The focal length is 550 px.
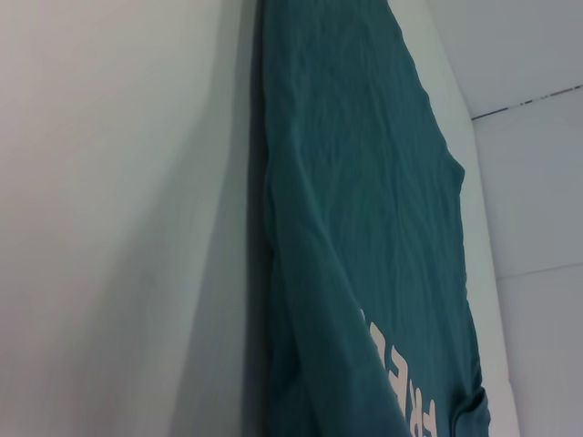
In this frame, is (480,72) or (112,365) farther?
(480,72)

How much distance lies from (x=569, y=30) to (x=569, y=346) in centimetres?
55.7

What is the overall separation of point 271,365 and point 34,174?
14.1cm

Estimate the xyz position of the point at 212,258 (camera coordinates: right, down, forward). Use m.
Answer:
(-0.031, 0.015, 0.240)

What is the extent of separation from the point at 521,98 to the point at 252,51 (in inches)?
37.89

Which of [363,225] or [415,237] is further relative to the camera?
[415,237]

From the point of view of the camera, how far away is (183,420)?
0.661 feet

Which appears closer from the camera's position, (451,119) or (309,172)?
(309,172)

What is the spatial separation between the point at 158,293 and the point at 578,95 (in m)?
1.11

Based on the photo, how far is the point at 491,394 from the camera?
2.368 feet

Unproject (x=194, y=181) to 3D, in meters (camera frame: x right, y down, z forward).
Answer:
(-0.040, -0.018, 0.241)

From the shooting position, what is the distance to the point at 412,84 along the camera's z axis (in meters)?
0.69

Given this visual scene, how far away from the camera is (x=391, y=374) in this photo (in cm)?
39.7

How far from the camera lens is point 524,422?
0.86 metres

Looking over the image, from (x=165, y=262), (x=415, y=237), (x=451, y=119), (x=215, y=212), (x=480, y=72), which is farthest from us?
(x=480, y=72)

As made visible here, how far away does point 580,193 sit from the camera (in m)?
0.99

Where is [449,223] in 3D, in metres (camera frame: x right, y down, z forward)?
(0.206, 0.001, 0.699)

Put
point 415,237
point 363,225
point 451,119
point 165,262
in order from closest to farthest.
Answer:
point 165,262 → point 363,225 → point 415,237 → point 451,119

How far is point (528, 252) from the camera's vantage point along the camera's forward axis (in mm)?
988

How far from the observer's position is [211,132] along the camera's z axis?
0.26 metres

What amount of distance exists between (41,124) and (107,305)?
0.06 m

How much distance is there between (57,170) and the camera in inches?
6.94

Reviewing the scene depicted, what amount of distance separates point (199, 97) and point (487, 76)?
96.8 centimetres
